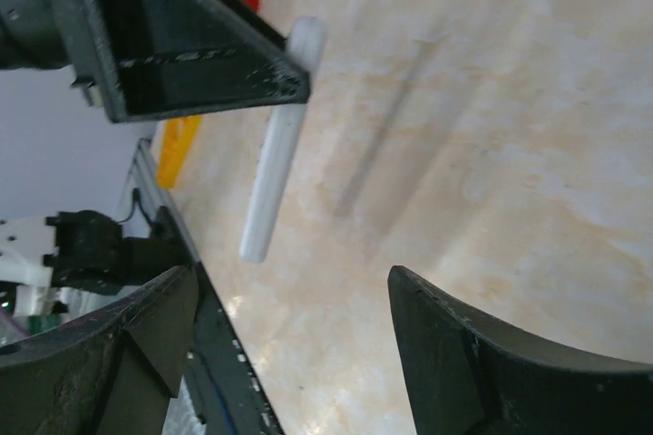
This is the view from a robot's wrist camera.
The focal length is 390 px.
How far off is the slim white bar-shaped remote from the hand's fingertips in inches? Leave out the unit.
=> 4.0
